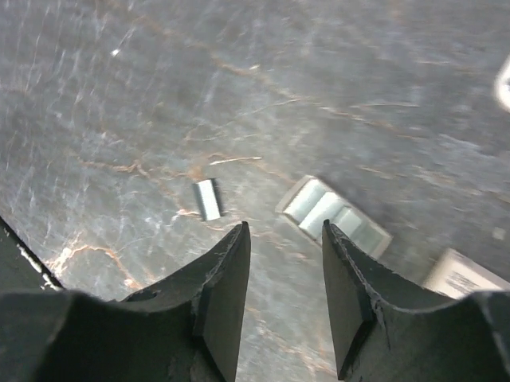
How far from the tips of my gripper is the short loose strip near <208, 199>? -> 9.0 centimetres.
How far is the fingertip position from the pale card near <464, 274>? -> 9.7 centimetres.
